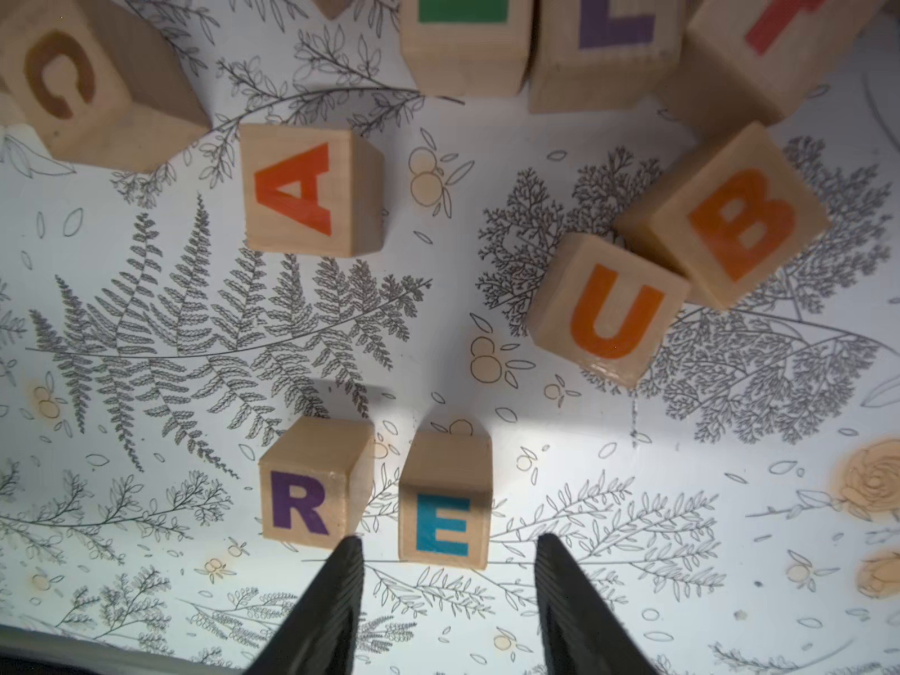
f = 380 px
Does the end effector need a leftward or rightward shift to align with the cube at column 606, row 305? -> Right.
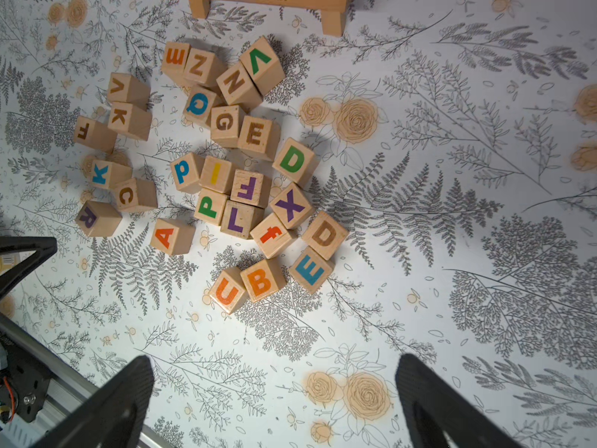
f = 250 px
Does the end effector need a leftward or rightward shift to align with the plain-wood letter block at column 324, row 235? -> Right.
